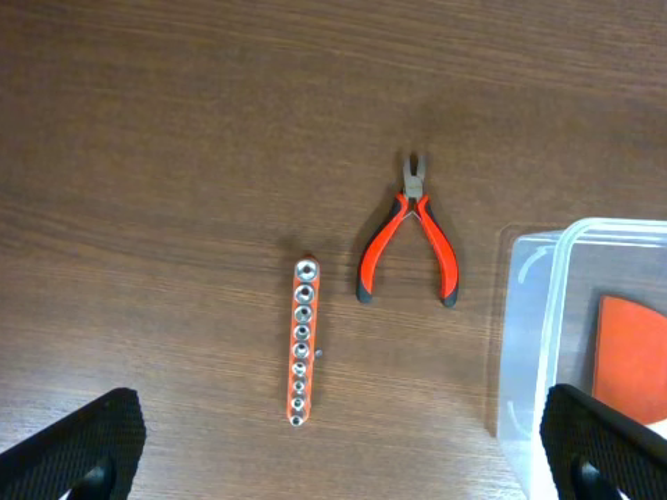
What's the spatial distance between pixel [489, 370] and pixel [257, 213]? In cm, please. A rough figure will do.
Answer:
21 cm.
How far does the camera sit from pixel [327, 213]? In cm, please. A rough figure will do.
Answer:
33 cm.
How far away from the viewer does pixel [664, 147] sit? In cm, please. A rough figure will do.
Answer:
33 cm.
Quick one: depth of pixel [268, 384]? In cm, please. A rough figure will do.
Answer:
34 cm.
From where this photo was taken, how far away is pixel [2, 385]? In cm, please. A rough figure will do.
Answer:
34 cm.
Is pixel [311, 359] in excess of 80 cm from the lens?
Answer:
No.
